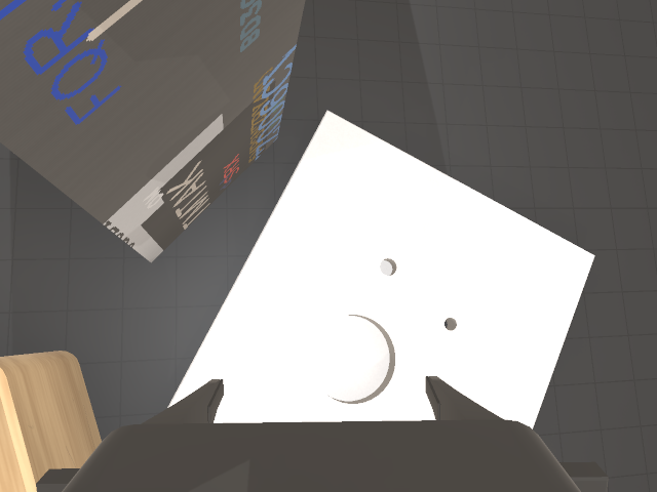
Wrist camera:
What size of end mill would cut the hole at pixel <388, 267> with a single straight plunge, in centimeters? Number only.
0.7
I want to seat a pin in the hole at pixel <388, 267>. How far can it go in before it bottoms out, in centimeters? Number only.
0.6
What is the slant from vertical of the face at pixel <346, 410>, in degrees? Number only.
90
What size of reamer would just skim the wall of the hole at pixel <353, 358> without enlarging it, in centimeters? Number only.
3.3
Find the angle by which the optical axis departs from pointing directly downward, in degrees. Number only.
14
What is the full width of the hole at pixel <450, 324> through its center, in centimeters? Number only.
0.5
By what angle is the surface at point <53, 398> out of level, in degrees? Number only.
90
